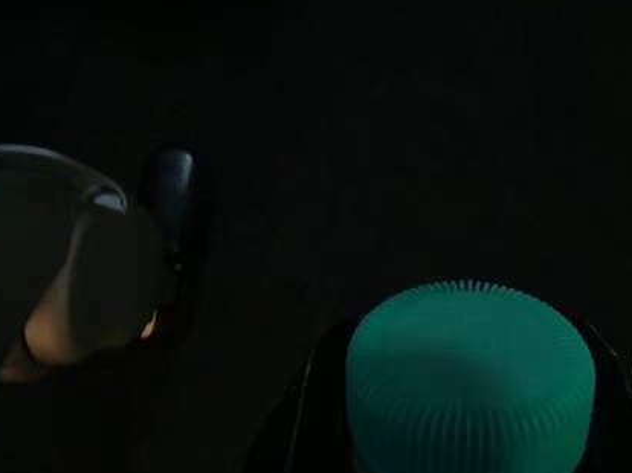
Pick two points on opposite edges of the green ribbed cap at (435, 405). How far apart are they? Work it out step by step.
True size ≈ 2.6 cm
Edges: (348, 405), (591, 405)
Size in pixels = 591 - 348 = 243 px
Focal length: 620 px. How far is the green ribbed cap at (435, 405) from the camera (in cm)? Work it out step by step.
Distance from the camera = focal length × true size / size in pixels = 620 × 2.6 / 243 = 6.6 cm
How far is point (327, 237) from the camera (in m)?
0.617
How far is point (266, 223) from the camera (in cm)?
60.7
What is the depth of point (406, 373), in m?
0.067
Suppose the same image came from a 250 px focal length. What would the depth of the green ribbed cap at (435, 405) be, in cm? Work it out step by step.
Distance from the camera = focal length × true size / size in pixels = 250 × 2.6 / 243 = 2.7 cm
